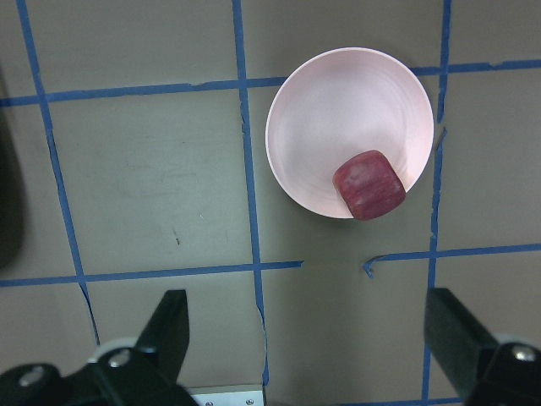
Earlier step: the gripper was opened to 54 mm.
Query: What width must the gripper clear to close on the thing at <368, 183>, in cm? Return JSON.
Result: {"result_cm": 6.3}
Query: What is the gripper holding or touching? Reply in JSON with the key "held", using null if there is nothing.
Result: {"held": null}
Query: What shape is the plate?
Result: The plate is round.
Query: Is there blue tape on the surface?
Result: Yes, there is.
Query: Not the pixel distance, the real one: how far is the plate at <338, 110> from the thing at <368, 183>, in cm? Return JSON.
Result: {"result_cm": 10.4}
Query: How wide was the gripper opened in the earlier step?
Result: It was opened to 54 mm.
